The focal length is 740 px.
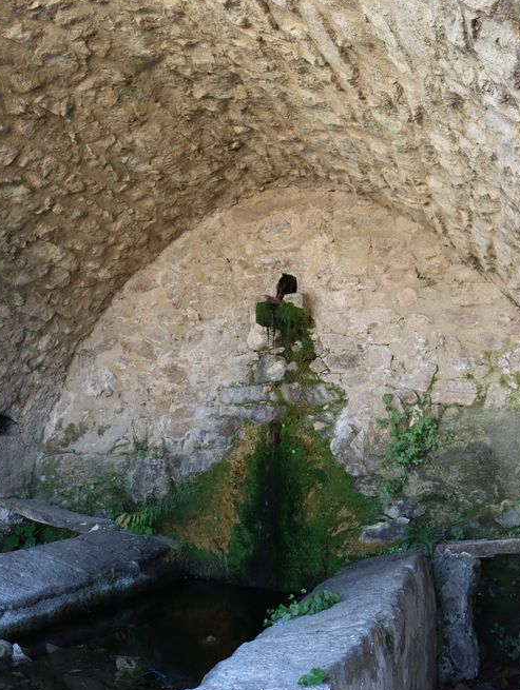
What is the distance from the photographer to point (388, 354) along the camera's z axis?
4332 millimetres

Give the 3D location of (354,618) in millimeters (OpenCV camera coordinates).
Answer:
(315, 910, 2457)

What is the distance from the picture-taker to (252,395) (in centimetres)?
469

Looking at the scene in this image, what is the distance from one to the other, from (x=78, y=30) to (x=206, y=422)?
249 cm

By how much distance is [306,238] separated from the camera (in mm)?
4704

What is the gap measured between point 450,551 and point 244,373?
1773 millimetres

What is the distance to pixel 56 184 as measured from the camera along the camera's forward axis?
13.4ft

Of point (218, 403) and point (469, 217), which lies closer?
point (469, 217)

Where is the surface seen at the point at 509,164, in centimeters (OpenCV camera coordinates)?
(77, -56, 227)

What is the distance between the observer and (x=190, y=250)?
16.5 ft

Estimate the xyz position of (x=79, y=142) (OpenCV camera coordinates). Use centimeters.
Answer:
(-95, -107, 388)

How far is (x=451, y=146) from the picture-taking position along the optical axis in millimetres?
2633

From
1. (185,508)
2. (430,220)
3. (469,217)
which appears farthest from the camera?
(185,508)

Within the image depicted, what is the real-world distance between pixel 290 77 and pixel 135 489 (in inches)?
114

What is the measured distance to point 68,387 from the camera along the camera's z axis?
17.1 feet

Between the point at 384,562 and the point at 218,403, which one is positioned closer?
the point at 384,562

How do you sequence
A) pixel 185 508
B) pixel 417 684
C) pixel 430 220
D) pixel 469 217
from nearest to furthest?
pixel 417 684
pixel 469 217
pixel 430 220
pixel 185 508

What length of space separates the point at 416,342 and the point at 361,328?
36cm

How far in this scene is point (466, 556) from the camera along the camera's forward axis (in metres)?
3.49

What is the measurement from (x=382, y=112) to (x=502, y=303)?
1.68 meters

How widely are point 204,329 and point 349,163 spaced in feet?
5.31

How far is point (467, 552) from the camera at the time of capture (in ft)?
11.5
